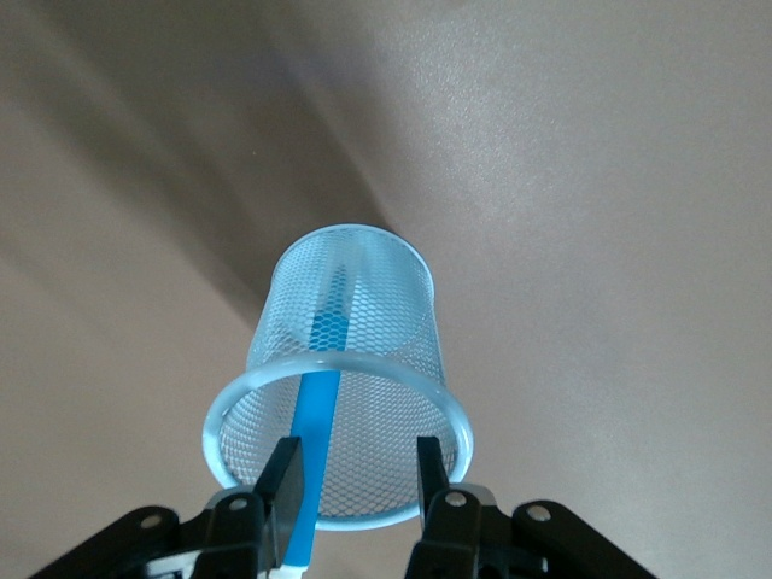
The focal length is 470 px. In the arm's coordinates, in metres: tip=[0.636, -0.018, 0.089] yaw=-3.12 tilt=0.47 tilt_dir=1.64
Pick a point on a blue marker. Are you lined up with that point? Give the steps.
Blue marker: at (315, 416)
Where the gripper would land: (360, 311)
Gap right in the picture ≈ -0.016 m
Gap up in the picture ≈ 0.009 m (measured parallel to the ground, though from here the point appears below the landing spot)
Picture right, in the arm's axes = (cos(yaw), sin(yaw)) = (cos(-3.12), sin(-3.12)) = (-1.000, -0.022)
Picture up, in the arm's axes = (-sin(yaw), cos(yaw)) = (0.022, -1.000)
Move = gap right * picture right + gap up * picture up = -0.016 * (-1.000, -0.022) + 0.009 * (0.022, -1.000) = (0.016, -0.009) m
Target = tip + move = (0.636, -0.018) + (0.016, -0.009) = (0.652, -0.027) m
Distance to move = sqrt(0.016^2 + (-0.009)^2) = 0.018 m
Lined up (within 0.02 m)? 0.018 < 0.02, so yes
